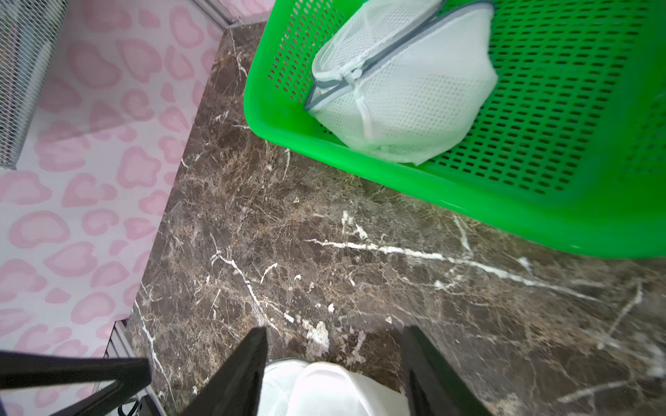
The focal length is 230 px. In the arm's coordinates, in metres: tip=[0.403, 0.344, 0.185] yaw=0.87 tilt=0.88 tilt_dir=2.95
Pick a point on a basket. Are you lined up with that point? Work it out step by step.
Basket: at (553, 171)
Going straight down, the gripper lands at: (417, 304)
Offset right in the picture ≈ 0.123 m
Offset up in the picture ≈ 0.107 m
Picture right, in the arm's axes = (cos(yaw), sin(yaw)) = (cos(0.87), sin(0.87)) = (0.645, 0.764)
Picture up, in the arm's axes = (-sin(yaw), cos(yaw)) = (-0.764, 0.645)
Move = offset right · picture right + offset up · picture up = 0.123 · (0.645, 0.764) + 0.107 · (-0.764, 0.645) = (-0.002, 0.163) m
New position = tip + move = (0.403, 0.344) + (-0.002, 0.163) = (0.401, 0.507) m
Length of the move = √((-0.002)² + 0.163²) = 0.163 m
Lined up (within 0.02 m)? 0.163 ≥ 0.02, so no
